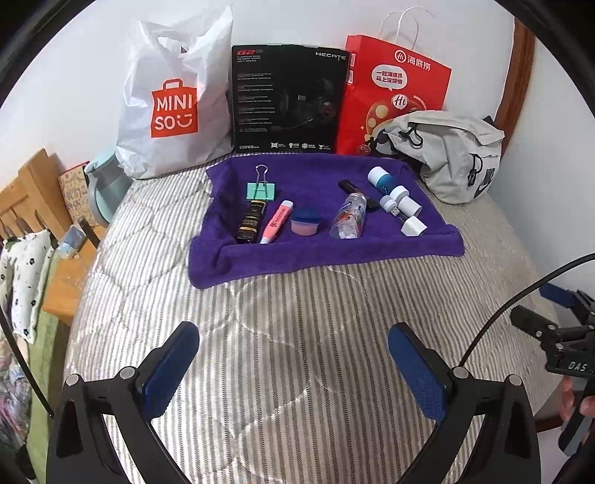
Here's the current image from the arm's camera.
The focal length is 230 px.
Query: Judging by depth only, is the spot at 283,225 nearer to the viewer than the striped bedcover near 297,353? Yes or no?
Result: No
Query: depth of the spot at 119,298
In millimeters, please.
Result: 231 millimeters
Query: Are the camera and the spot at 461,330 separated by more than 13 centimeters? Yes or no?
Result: Yes
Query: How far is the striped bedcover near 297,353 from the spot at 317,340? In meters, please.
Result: 0.025 meters
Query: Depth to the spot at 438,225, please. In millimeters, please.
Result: 303 millimeters
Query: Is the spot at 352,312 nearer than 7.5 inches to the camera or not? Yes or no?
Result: No
